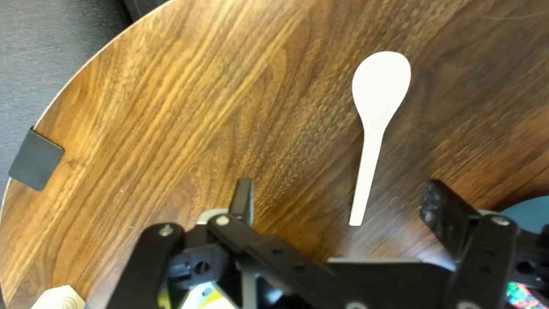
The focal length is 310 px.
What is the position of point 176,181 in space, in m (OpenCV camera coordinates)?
(-0.084, 0.022, 0.262)

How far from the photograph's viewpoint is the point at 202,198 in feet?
0.880

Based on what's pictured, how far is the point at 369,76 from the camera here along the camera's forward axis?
0.213m

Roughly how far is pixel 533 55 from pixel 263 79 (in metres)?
0.184

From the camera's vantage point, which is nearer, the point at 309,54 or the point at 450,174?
the point at 309,54

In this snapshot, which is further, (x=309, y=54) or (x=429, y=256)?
(x=429, y=256)

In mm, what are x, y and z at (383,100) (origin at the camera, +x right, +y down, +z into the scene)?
(74, -39, 220)

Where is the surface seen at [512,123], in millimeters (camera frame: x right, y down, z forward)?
(176, -24, 236)

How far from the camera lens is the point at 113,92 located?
0.229 meters

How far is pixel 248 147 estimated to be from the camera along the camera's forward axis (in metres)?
0.247

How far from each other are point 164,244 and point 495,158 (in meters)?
0.258

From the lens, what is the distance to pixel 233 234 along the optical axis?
0.348 feet

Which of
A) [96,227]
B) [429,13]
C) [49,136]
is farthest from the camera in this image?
[96,227]

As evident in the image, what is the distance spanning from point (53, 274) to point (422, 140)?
36.4cm

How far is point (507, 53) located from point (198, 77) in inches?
8.37

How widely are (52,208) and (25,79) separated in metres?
0.821

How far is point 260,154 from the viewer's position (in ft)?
0.819

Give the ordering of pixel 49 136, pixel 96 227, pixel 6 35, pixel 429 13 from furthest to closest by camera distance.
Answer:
pixel 6 35
pixel 96 227
pixel 49 136
pixel 429 13

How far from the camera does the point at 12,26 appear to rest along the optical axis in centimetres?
81.8

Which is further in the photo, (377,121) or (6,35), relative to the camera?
(6,35)

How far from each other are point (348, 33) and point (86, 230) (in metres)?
0.277

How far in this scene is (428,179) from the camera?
258mm

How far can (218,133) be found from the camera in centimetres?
24.2
